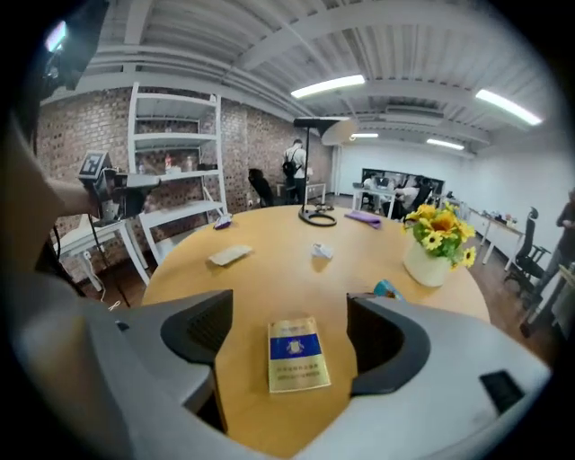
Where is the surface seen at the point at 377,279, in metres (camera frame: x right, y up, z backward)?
(0.189, -0.107, -0.245)

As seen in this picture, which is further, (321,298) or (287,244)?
(287,244)

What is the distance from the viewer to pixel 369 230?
48.4cm

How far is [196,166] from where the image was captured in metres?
1.730

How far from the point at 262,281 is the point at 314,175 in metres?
4.870

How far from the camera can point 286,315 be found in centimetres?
18.6

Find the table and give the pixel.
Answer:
[269,225]

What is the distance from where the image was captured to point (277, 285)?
247 mm

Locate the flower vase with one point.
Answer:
[429, 261]

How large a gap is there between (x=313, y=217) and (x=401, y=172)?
5.875 m

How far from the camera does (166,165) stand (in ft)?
3.339

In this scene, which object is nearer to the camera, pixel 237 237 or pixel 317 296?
pixel 317 296

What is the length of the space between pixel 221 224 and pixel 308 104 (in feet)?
13.550

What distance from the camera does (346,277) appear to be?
26.2 cm

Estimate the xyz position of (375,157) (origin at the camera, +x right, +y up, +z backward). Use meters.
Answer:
(3.520, 2.842, -4.493)

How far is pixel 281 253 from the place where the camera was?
34.9cm

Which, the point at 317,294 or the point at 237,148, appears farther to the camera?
the point at 237,148

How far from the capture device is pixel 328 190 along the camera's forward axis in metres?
5.907

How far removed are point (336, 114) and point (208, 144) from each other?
152.19 inches

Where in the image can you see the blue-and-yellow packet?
(296, 355)
